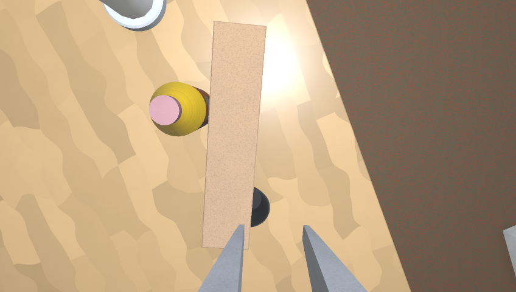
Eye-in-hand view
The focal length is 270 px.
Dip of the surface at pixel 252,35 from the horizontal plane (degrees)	0 degrees
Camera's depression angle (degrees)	81 degrees
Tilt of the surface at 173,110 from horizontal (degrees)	0 degrees
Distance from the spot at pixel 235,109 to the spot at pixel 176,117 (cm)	9.3 centimeters
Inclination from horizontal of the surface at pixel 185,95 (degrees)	61 degrees
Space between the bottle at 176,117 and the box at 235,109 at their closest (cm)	2.0 centimeters
